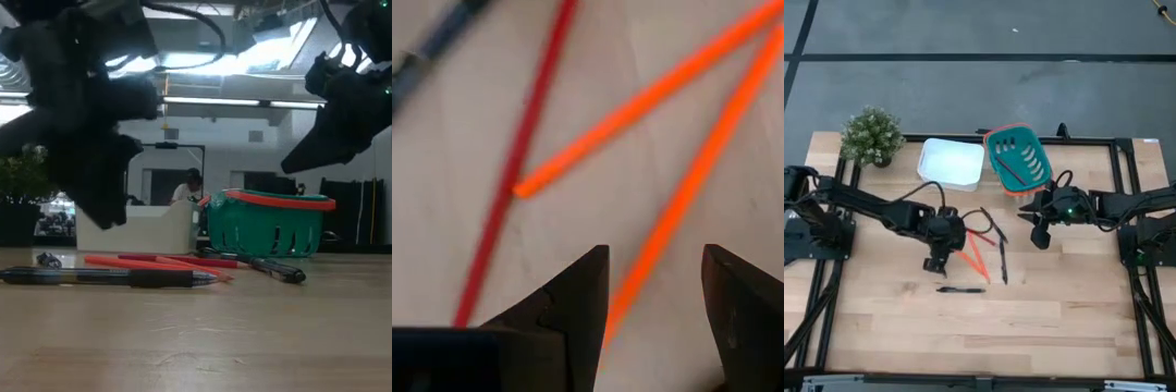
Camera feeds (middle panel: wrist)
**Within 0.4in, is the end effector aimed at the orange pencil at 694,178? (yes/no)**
No

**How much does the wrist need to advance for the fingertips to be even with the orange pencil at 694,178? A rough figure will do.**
5cm

